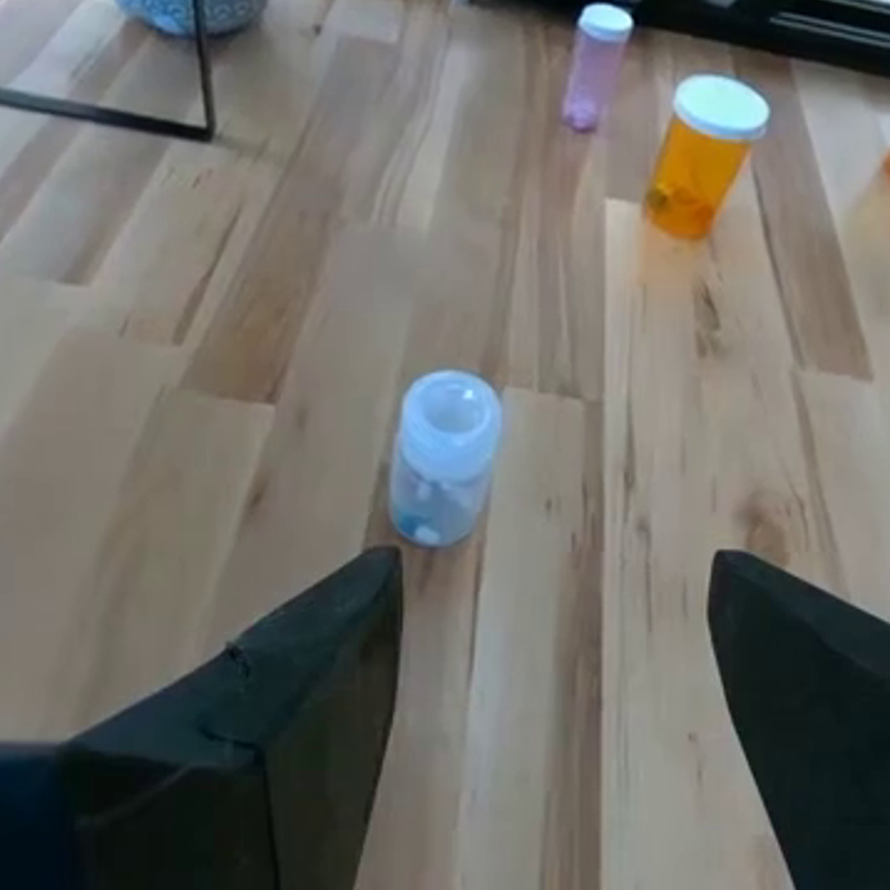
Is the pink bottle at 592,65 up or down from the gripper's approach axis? up
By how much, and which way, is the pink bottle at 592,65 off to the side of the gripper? right by 1.6 inches
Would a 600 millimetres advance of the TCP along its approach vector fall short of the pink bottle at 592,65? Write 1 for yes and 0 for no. 0
